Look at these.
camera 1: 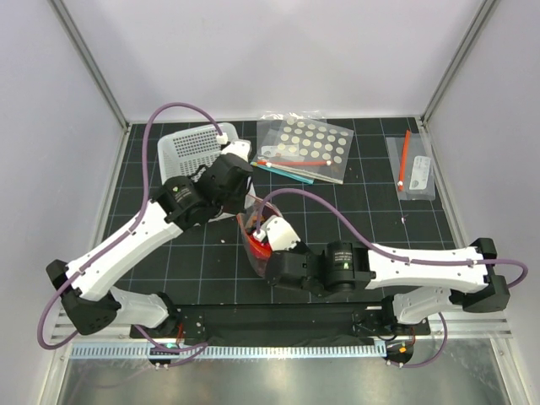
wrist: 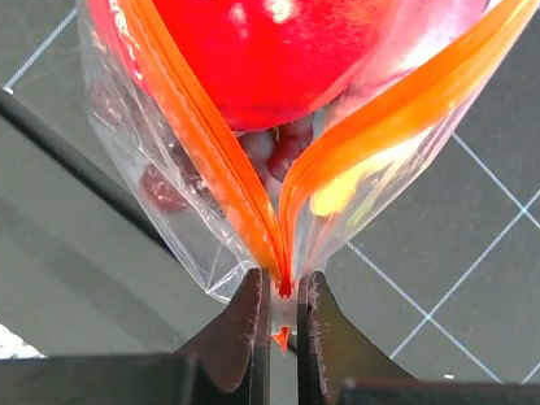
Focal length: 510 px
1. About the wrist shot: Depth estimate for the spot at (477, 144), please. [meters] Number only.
0.36
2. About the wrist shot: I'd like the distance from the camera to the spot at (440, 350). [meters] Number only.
0.38
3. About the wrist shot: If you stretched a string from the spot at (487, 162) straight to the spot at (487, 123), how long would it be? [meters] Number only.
0.03
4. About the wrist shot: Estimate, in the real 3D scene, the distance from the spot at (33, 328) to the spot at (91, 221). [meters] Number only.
0.08
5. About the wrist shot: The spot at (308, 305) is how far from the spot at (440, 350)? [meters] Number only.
0.31
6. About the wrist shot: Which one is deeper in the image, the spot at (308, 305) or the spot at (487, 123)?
spot at (487, 123)
